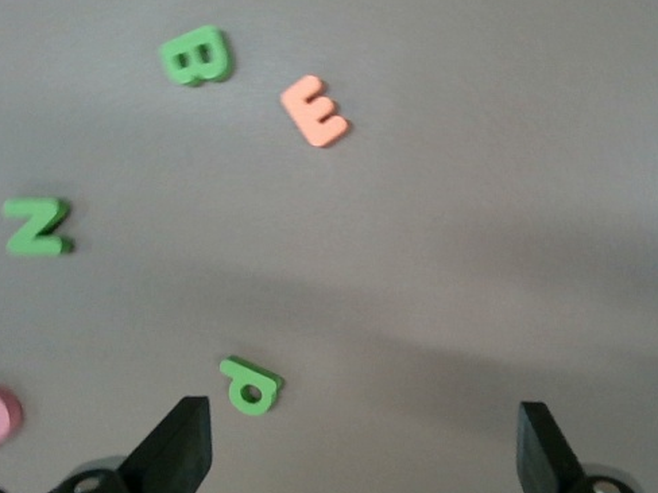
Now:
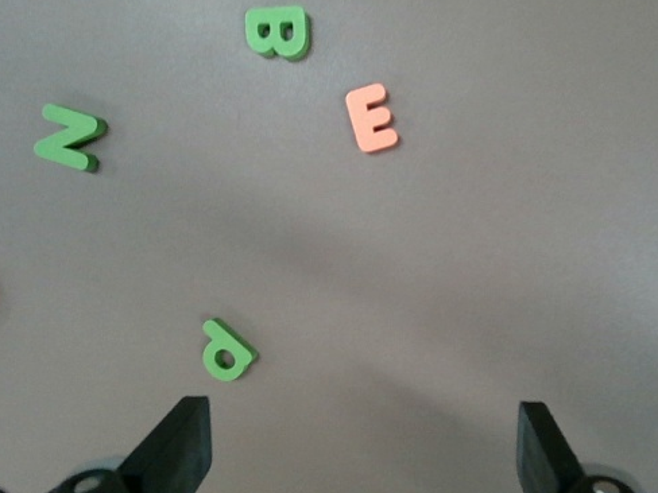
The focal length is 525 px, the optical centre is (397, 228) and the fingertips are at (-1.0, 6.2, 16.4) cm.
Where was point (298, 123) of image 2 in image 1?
[246, 140]
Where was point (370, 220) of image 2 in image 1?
[346, 212]
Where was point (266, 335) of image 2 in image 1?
[284, 358]
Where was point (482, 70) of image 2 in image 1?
[409, 28]
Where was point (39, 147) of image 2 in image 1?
[12, 244]
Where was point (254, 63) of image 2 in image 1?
[185, 96]
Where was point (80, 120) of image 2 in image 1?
[41, 206]
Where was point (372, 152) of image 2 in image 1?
[326, 145]
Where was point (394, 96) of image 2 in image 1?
[330, 82]
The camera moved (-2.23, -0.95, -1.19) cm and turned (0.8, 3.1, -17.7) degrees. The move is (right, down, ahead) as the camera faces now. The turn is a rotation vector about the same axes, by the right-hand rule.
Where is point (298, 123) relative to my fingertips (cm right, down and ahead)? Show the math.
In image 1: (246, 140)
Lens distortion: small
With the camera's turn undone = (246, 140) rotated by (-0.8, -3.1, 17.7) degrees = (249, 99)
Disparity in x = 249 - 298 = -49 px
Pixels from centre = 249 - 397 = -148 px
Depth = (focal length · move right - pixels from centre · move ahead) / disparity = (525 · (-2.23) - (-148) · (-1.19)) / (-49) = (-1170.75 - 176.12) / (-49) = -1346.87 / (-49) = 27.5 cm
Right of the camera = (x - centre x) · depth / focal length = (298 - 397) · 27.5 / 525 = -5.2 cm
Down from the camera = (y - centre y) · depth / focal length = (123 - 228) · 27.5 / 525 = -5.5 cm
From the fingertips = (right, down, depth) - fingertips = (-5.2, -5.5, 27.5) - (-1.0, 6.2, 16.4) = (-4.2, -11.7, 11.1) cm
Would closing now pinch that exact spot? no
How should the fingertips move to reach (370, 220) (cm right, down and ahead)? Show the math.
In image 1: (346, 212)
Lens distortion: small
With the camera's turn undone = (346, 212) rotated by (-0.8, -3.1, 17.7) degrees = (324, 200)
Disparity in x = 324 - 370 = -46 px
Pixels from centre = 324 - 397 = -73 px
Depth = (focal length · move right - pixels from centre · move ahead) / disparity = (525 · (-2.23) - (-73) · (-1.19)) / (-46) = (-1170.75 - 86.87) / (-46) = -1257.62 / (-46) = 27.3 cm
Right of the camera = (x - centre x) · depth / focal length = (370 - 397) · 27.3 / 525 = -1.4 cm
Down from the camera = (y - centre y) · depth / focal length = (220 - 228) · 27.3 / 525 = -0.4 cm
From the fingertips = (right, down, depth) - fingertips = (-1.4, -0.4, 27.3) - (-1.0, 6.2, 16.4) = (-0.4, -6.6, 10.9) cm
Would closing now pinch that exact spot? no
